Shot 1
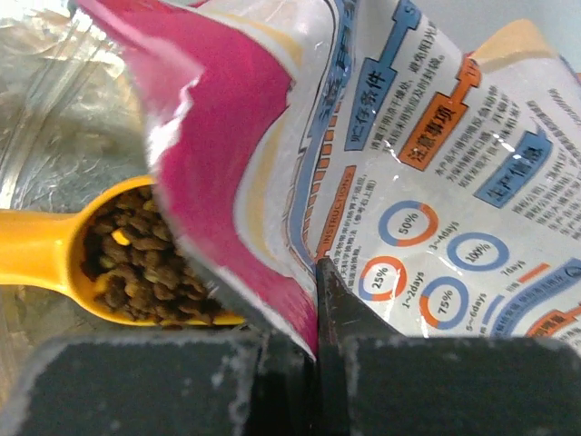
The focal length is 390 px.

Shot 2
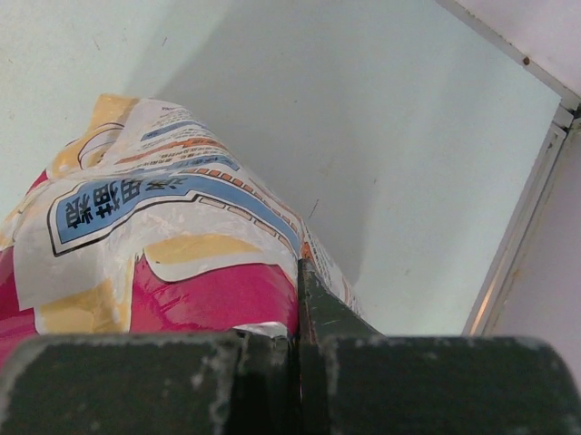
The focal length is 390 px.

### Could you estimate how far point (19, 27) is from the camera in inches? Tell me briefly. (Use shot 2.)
Estimated at 15.1 inches.

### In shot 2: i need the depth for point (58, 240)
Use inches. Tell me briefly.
Around 5.2 inches.

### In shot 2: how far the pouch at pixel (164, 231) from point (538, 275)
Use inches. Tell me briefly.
22.4 inches

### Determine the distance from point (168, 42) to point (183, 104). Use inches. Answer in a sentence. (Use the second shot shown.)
They're about 2.7 inches apart.

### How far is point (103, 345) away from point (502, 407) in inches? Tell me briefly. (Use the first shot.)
1.3 inches or so.

